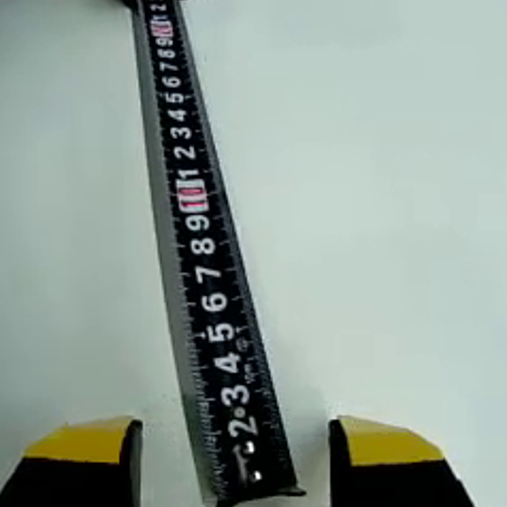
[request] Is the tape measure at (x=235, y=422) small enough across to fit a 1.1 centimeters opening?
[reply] no
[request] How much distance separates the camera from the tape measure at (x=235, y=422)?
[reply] The tape measure at (x=235, y=422) sits about 12.2 centimeters away.
